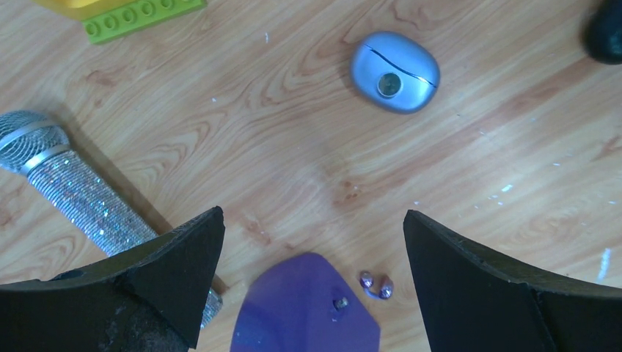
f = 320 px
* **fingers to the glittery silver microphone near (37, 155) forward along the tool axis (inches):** 3.3
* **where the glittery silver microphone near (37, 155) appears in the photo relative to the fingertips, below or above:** above
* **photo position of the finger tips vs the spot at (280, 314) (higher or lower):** higher
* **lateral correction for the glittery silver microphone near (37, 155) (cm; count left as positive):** +21.3
